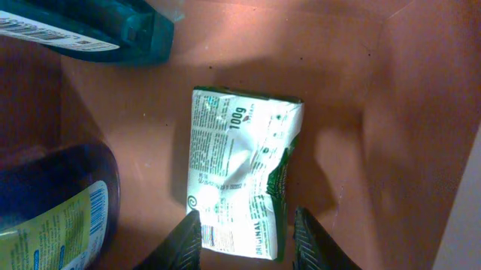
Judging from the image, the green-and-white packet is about 3.2 in long.
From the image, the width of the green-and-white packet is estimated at 1.9 in.
